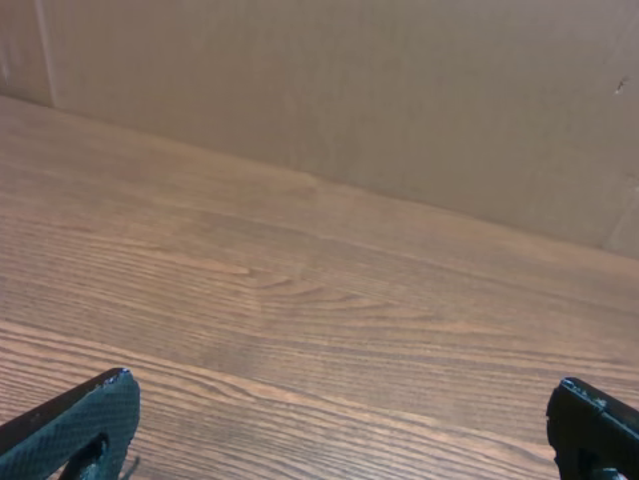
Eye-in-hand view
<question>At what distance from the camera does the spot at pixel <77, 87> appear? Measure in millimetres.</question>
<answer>608mm</answer>
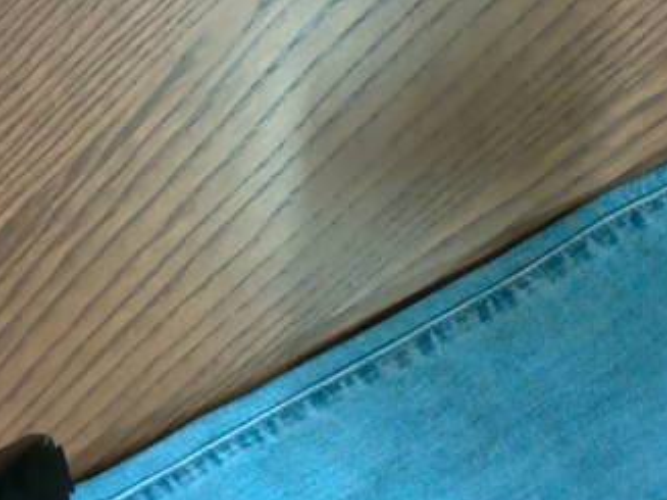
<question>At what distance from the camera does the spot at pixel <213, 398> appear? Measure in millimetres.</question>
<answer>305mm</answer>
